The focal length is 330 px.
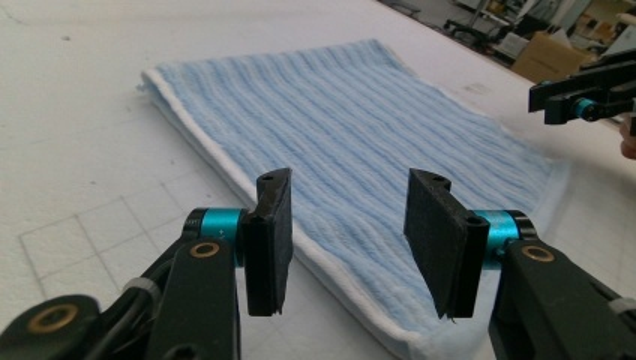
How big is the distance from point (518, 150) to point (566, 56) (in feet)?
9.106

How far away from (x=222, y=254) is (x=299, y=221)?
0.363 ft

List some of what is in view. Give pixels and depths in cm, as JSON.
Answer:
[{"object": "towel", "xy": [353, 128], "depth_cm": 26.2}]

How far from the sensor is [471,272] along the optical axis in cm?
7.4

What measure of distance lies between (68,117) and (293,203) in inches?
5.50

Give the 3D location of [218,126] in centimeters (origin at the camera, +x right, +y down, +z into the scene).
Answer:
(-6.7, -3.6, 21.7)

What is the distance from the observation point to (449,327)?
0.154 m

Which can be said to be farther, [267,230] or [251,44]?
[251,44]

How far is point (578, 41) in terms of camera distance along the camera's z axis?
3315 mm

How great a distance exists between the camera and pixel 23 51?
0.220 metres

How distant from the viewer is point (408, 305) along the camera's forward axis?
15.7cm

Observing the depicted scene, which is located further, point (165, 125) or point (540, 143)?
point (540, 143)

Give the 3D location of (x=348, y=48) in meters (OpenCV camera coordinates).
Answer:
(0.031, -0.134, 0.332)

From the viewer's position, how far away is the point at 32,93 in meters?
0.193

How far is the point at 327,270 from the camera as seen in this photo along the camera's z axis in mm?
156

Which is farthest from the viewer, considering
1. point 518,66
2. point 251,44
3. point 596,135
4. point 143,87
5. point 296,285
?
point 518,66

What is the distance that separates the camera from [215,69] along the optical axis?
25.0 centimetres

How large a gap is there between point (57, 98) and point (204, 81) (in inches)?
3.58
